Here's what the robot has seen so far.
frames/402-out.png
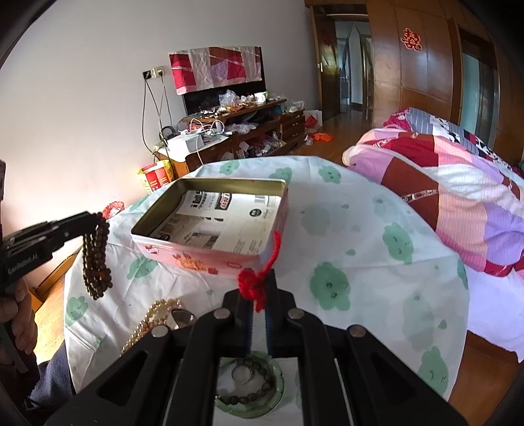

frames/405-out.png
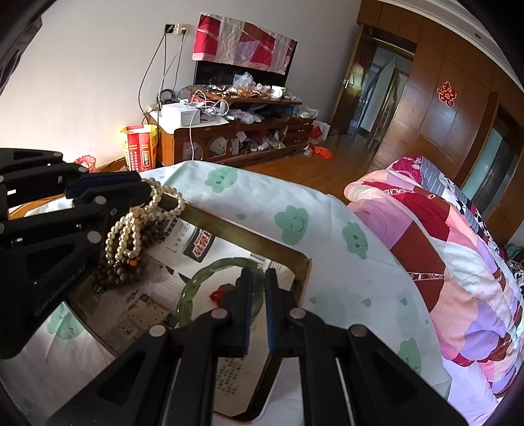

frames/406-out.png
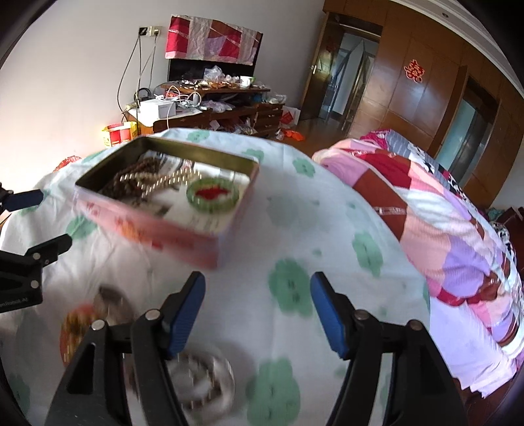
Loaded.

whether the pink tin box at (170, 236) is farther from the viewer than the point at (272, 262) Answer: No.
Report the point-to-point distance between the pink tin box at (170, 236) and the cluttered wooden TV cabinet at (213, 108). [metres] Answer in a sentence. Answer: My estimate is 1.35m.
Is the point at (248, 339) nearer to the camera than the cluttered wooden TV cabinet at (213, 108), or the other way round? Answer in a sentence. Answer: The nearer one is the point at (248, 339).
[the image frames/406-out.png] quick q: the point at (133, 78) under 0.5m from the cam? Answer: No.
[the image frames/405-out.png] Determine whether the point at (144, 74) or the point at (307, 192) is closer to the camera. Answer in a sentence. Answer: The point at (307, 192) is closer to the camera.
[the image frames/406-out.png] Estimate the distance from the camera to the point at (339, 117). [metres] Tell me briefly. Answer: 3.89m, roughly.
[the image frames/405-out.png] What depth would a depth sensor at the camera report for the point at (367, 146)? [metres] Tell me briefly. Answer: About 3.27m.
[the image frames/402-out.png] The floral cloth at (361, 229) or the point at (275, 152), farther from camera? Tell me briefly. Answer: Looks like the point at (275, 152).
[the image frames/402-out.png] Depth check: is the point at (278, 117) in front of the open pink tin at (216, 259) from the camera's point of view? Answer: No.
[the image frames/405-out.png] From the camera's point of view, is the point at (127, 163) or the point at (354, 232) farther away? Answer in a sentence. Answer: The point at (127, 163) is further.
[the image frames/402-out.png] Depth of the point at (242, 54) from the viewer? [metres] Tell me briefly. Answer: About 1.29m from the camera.
